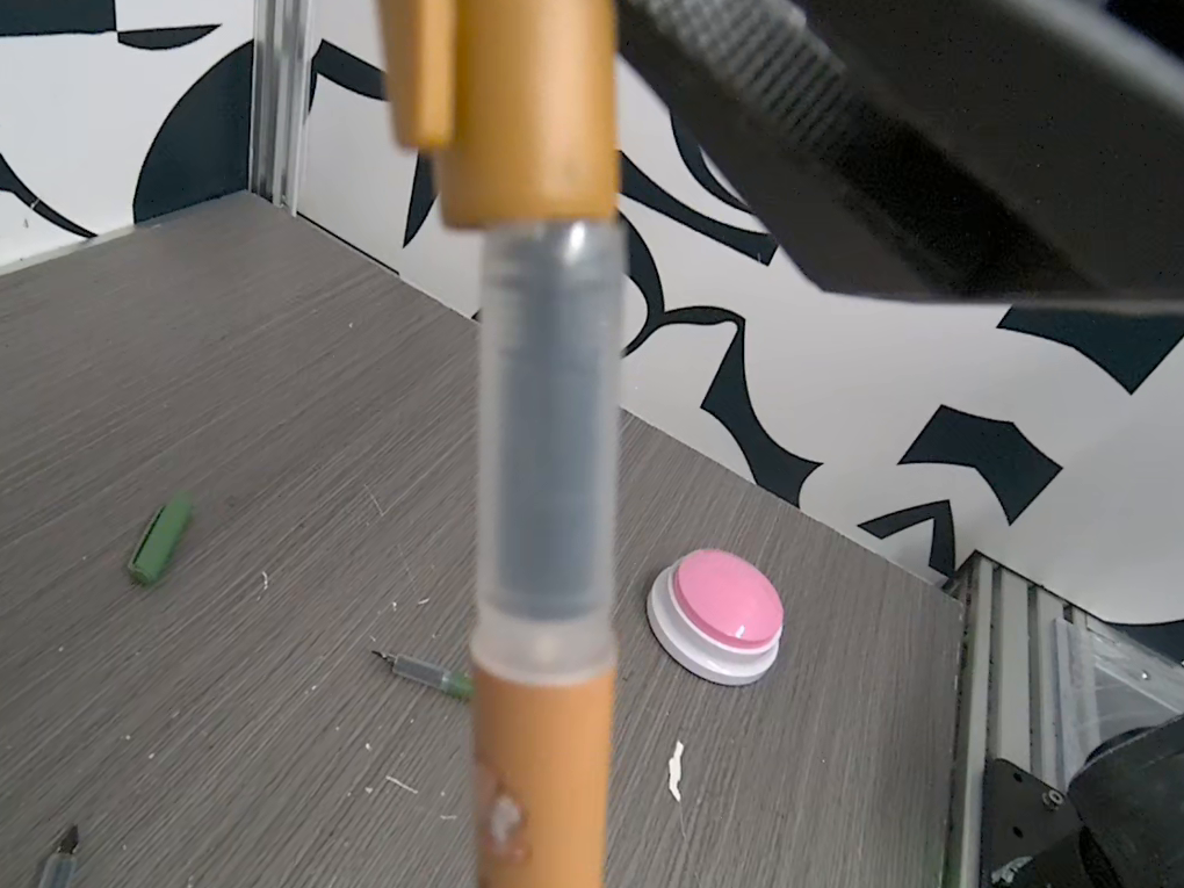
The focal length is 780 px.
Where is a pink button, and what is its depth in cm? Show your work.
Location: (724, 598)
Endpoints: (677, 565), (779, 633)
Span in pixels = sqrt((779 - 677)**2 + (633 - 565)**2) = 123 px
Real span ~ 7.2 cm
Depth = focal length * real span / span in pixels = 780 * 7.2 / 123 = 45.7 cm
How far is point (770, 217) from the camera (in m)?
0.090
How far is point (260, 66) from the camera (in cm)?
71.6
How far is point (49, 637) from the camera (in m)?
0.377
